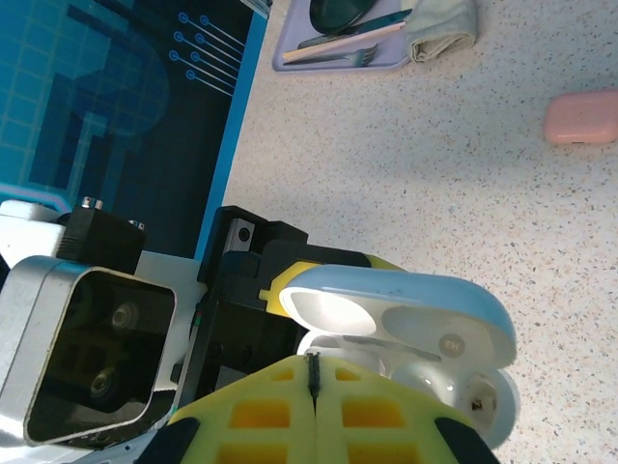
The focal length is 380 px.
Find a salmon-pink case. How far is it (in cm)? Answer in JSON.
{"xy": [582, 116], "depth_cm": 31.6}
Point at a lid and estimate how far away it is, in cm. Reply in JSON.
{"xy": [447, 318], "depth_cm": 8.0}
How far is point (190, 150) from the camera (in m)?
0.752
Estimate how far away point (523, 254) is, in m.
0.346
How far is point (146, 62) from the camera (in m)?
0.673
